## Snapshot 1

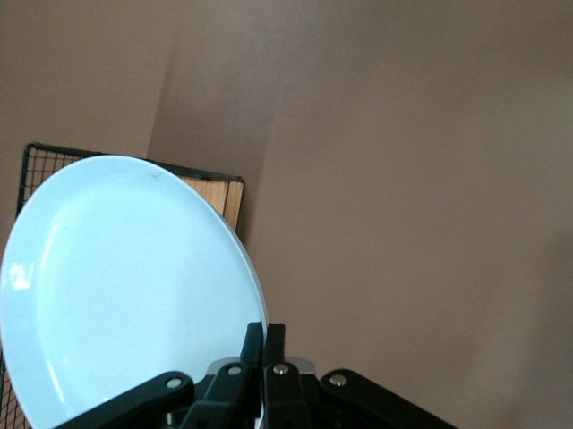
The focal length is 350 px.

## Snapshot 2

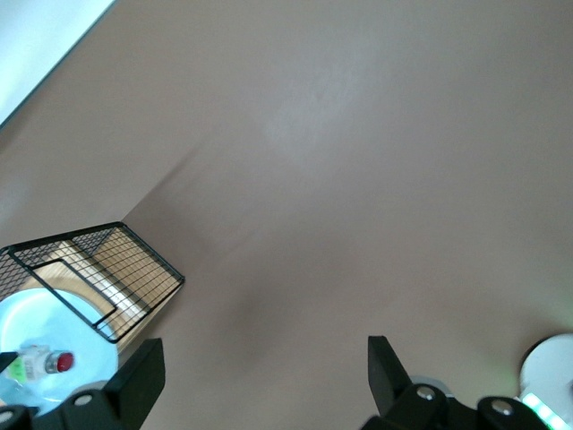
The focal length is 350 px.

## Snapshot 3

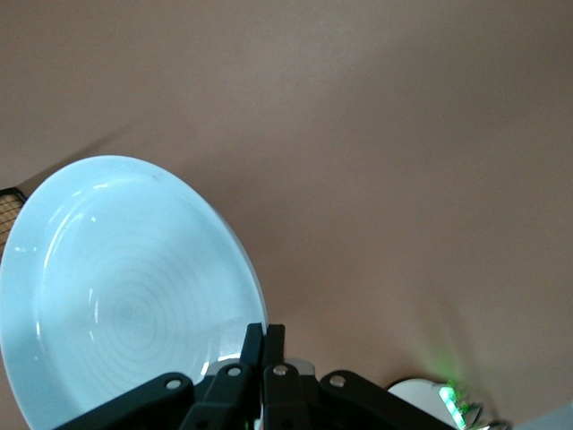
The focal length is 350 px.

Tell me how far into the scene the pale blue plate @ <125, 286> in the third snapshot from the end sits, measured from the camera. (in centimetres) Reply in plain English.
The z-distance from the camera to the pale blue plate @ <125, 286> in the third snapshot from the end is 18.9 cm.
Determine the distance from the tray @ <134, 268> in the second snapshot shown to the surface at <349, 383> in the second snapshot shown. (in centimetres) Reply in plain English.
Measured in 3D, the distance from the tray @ <134, 268> in the second snapshot shown to the surface at <349, 383> in the second snapshot shown is 43.1 cm.
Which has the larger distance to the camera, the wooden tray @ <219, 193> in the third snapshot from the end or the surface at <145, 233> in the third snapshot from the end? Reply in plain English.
Ranking the wooden tray @ <219, 193> in the third snapshot from the end and the surface at <145, 233> in the third snapshot from the end by depth, the farther comes out as the wooden tray @ <219, 193> in the third snapshot from the end.
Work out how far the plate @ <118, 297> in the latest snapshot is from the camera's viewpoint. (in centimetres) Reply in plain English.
Along the camera's viewing axis, the plate @ <118, 297> in the latest snapshot is 18.7 cm out.
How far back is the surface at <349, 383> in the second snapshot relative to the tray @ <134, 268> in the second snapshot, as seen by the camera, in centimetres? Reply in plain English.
Relative to the tray @ <134, 268> in the second snapshot, the surface at <349, 383> in the second snapshot is further back by 11.1 cm.
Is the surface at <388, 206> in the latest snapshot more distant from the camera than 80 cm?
No.
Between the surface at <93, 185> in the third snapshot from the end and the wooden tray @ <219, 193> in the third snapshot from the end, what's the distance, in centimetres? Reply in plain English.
The actual distance between the surface at <93, 185> in the third snapshot from the end and the wooden tray @ <219, 193> in the third snapshot from the end is close to 20.0 cm.
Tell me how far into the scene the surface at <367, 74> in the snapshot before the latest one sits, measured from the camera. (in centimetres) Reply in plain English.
The distance between the camera and the surface at <367, 74> in the snapshot before the latest one comes out to 57.4 cm.
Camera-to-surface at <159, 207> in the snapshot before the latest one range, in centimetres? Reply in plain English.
The z-distance from the camera to the surface at <159, 207> in the snapshot before the latest one is 60.8 cm.
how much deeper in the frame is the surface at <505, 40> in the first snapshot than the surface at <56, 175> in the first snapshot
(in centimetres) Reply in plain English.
The range offset of the surface at <505, 40> in the first snapshot beyond the surface at <56, 175> in the first snapshot is 34.7 cm.
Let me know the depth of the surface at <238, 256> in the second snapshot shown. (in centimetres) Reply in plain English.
The scene depth at the surface at <238, 256> in the second snapshot shown is 61.4 cm.
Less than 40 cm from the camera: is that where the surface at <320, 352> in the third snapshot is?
No.
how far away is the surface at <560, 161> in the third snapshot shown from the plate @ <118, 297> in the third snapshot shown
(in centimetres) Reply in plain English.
The segment joining the plate @ <118, 297> in the third snapshot shown and the surface at <560, 161> in the third snapshot shown has a length of 71.1 cm.
